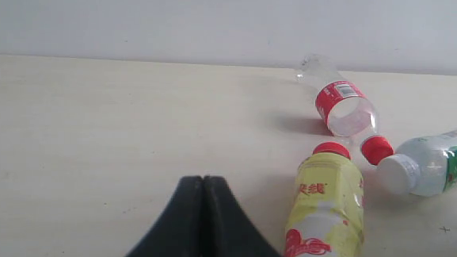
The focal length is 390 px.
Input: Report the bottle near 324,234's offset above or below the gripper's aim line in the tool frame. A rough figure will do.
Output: down 5 inches
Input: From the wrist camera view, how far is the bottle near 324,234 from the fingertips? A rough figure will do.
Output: roughly 8 inches
